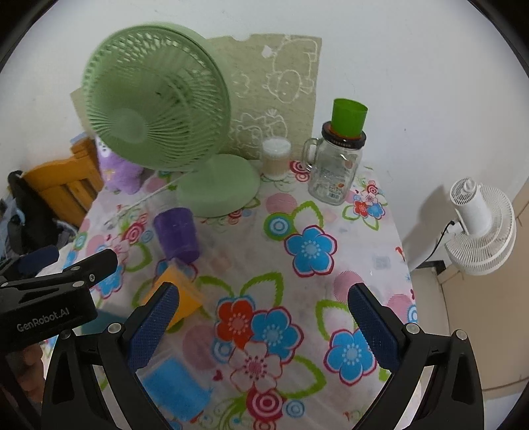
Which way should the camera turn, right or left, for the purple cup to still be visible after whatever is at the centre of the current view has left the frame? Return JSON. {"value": "left"}
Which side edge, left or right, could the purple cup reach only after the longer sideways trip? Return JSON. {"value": "right"}
